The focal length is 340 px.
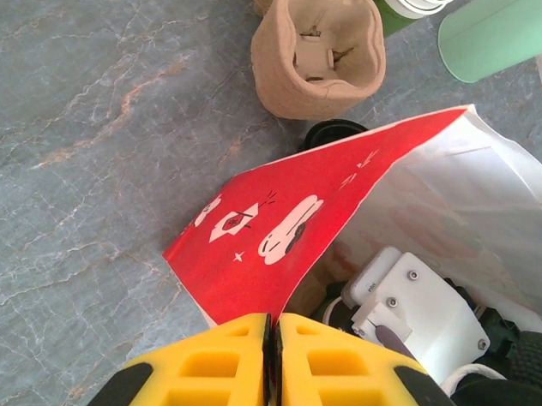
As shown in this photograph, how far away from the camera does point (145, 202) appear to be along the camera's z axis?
324 mm

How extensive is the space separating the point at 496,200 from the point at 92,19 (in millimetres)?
360

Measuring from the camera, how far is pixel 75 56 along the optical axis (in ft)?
1.01

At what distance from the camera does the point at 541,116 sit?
1.860ft

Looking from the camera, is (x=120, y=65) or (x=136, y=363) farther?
(x=120, y=65)

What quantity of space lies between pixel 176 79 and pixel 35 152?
0.479 feet

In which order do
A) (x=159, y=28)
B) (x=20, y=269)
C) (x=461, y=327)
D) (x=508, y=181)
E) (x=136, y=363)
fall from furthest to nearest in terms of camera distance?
(x=159, y=28), (x=20, y=269), (x=461, y=327), (x=508, y=181), (x=136, y=363)

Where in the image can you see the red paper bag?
(280, 224)

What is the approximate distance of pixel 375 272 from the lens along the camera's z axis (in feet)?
0.61

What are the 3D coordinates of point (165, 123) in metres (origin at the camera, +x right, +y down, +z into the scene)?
(-0.106, -0.079, 0.335)

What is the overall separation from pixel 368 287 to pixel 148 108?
0.27m

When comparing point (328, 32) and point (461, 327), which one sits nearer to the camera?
point (461, 327)

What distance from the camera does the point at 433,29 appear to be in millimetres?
482

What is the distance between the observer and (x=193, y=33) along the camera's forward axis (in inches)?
13.80

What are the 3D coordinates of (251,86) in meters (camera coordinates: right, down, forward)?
(-0.021, -0.128, 0.372)

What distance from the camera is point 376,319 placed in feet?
0.56

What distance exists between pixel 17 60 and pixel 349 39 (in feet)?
0.98

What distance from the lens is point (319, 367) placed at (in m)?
0.07
